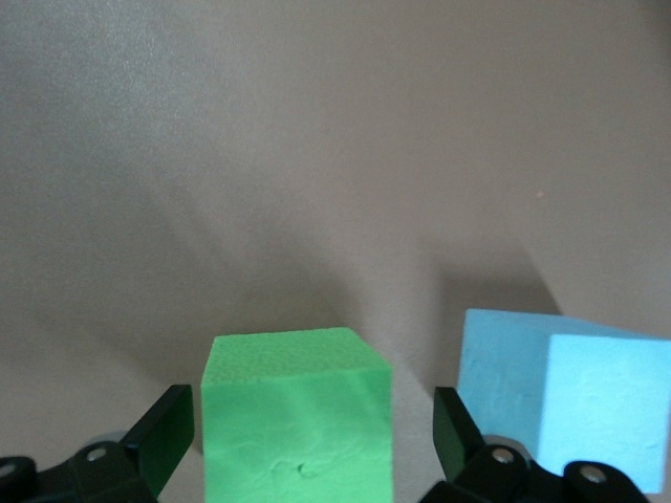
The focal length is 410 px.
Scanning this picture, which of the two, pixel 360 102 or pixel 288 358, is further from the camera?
pixel 360 102

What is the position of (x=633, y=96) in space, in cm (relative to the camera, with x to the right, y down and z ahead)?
(16.3, -8.8, 22.2)

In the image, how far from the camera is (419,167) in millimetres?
195

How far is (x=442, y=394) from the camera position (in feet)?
0.467

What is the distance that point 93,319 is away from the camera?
166 millimetres

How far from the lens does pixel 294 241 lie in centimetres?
18.3

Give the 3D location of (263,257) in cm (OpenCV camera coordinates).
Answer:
(-3.3, 0.1, 18.0)

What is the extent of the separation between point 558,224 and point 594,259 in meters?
0.031

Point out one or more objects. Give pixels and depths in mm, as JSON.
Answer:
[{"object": "green cube", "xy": [296, 424], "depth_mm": 121}]

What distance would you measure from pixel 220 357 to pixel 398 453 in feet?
0.361

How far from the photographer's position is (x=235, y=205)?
0.177 meters

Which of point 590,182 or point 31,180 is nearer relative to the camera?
point 31,180

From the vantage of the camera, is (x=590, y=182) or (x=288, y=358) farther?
(x=590, y=182)

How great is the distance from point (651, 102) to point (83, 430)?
327 mm

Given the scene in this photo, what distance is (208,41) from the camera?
17.1cm

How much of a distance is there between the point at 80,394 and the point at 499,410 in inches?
6.91

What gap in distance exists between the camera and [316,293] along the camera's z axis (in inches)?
7.35

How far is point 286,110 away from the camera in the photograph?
180mm
